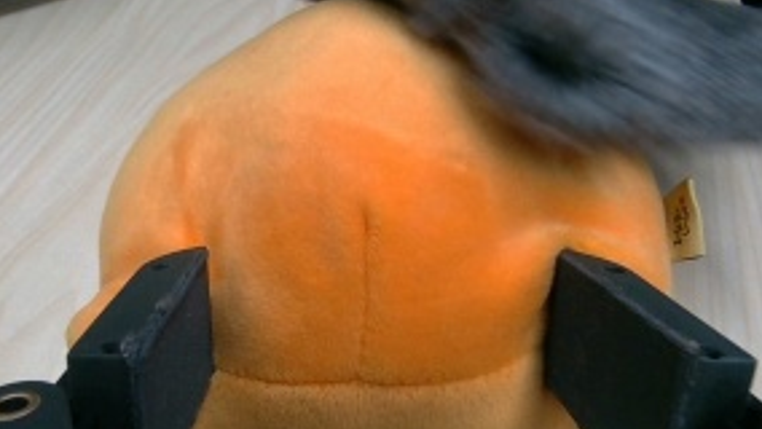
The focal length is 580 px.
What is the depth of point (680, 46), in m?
0.084
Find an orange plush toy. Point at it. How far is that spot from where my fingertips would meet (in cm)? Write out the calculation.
Where the fingertips would meet: at (376, 288), depth ≈ 11.4 cm
Orange plush toy: at (363, 250), depth ≈ 8.9 cm
Ahead = object depth - fingertip depth = 8.9 - 11.4 = -2.5 cm
Right of the fingertips ≈ -0.4 cm
Down from the fingertips ≈ -0.7 cm
Distance = √(ahead² + right² + down²) = √((-2.5)² + (-0.4)² + (-0.7)²) = 2.6 cm
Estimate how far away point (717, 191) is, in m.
0.219
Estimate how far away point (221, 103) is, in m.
0.098
